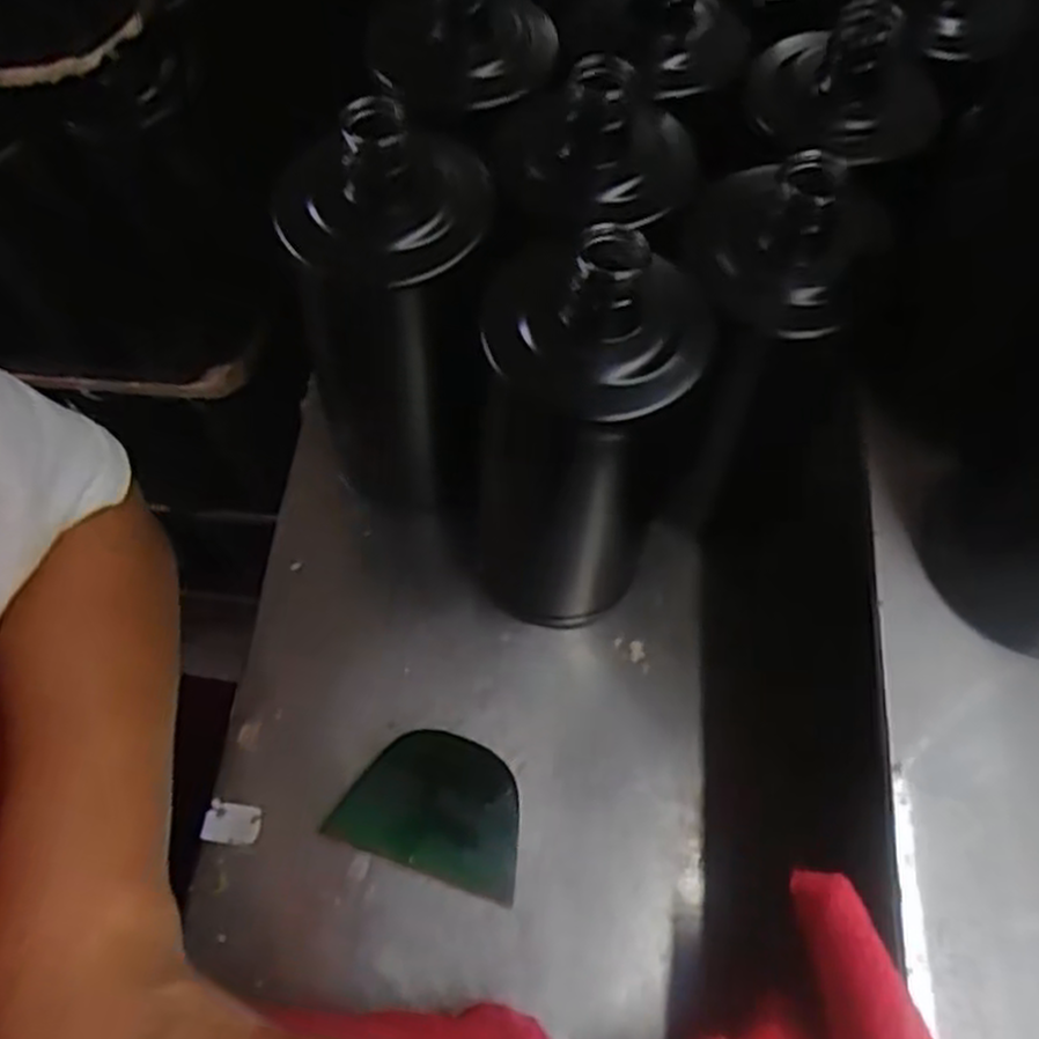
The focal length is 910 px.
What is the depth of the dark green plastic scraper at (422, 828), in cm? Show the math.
Edge pixels: (322, 823), (514, 898)
Real size ~ 8.8 cm
Apparent size = sqrt((514 - 322)**2 + (898 - 823)**2) = 206 px
Distance = focal length * real size / apparent size = 910 * 8.8 / 206 = 38.9 cm
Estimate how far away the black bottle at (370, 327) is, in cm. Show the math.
Edge pixels: (386, 97), (386, 504)
Real size ~ 17.0 cm
Apparent size = 504 - 97 = 407 px
Distance = focal length * real size / apparent size = 910 * 17.0 / 407 = 38.0 cm
